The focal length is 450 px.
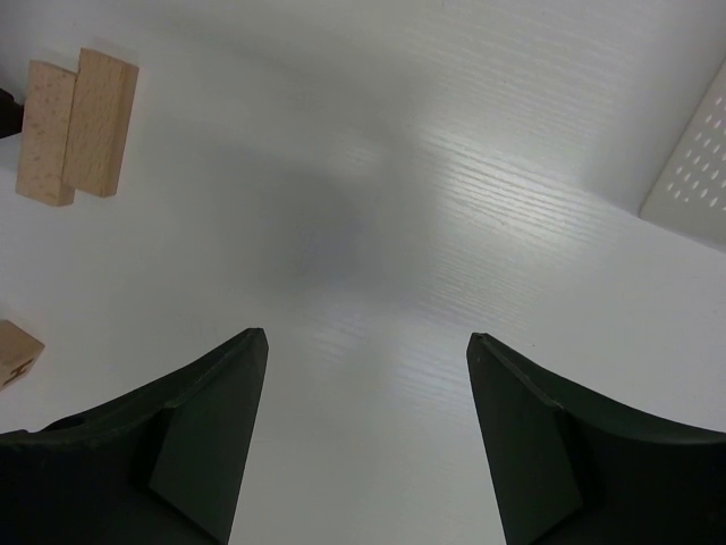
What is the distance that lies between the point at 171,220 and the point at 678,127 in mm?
292

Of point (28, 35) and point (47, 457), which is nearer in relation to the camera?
point (47, 457)

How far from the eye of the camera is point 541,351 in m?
0.28

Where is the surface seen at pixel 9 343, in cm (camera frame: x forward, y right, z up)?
(28.3, -23.2, -4.2)

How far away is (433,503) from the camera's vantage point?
0.32 meters

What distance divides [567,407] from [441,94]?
0.654ft

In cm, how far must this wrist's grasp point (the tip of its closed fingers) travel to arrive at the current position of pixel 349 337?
13.8

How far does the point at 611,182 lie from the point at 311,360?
8.23 inches

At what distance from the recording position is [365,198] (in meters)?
0.26

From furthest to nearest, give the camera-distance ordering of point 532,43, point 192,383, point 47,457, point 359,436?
point 359,436 > point 532,43 > point 192,383 > point 47,457

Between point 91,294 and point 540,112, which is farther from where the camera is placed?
point 91,294

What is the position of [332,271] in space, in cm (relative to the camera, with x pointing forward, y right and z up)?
(27.3, -2.3, 0.4)

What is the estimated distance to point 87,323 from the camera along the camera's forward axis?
293mm

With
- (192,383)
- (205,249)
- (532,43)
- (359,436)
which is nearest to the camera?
(192,383)

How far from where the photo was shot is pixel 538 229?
0.848 feet

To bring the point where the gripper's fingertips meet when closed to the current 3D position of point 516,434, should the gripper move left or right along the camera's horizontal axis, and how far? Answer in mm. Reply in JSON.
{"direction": "right", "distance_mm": 35}

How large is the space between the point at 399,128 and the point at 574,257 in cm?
12.6

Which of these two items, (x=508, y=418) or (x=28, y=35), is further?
(x=28, y=35)

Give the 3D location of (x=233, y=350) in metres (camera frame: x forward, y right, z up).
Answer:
(0.121, -0.038, -0.020)

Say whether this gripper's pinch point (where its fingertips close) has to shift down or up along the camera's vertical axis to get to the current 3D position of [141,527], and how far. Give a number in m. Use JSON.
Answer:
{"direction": "down", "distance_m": 0.018}

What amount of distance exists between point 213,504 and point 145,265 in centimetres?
21.5

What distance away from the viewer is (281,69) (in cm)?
24.1

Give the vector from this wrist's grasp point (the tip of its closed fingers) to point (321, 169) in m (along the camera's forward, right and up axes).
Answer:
(0.106, -0.026, 0.083)

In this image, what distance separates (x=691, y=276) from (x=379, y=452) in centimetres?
22.6

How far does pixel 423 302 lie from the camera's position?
276mm

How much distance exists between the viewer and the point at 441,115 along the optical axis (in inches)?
9.58

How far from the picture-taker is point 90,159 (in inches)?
9.75
